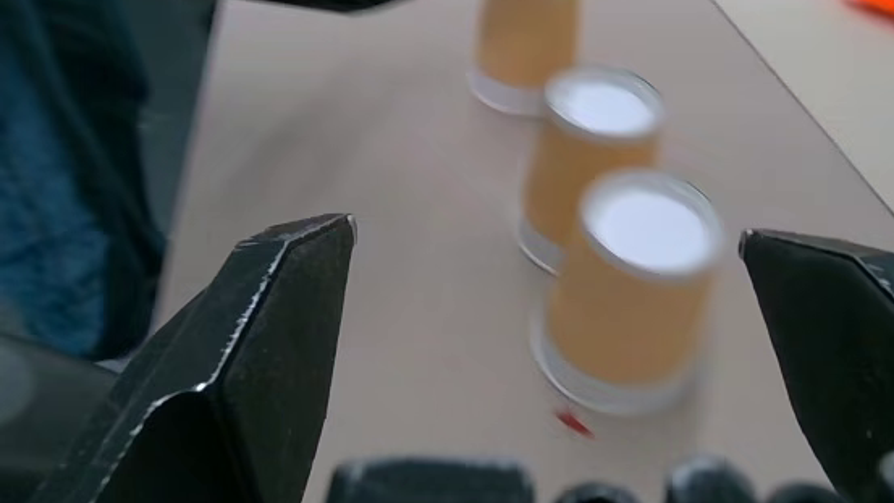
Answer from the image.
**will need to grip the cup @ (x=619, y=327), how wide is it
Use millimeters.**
59 millimeters

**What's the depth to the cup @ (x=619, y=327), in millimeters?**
237 millimeters

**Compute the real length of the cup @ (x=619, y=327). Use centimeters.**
10.3 centimeters

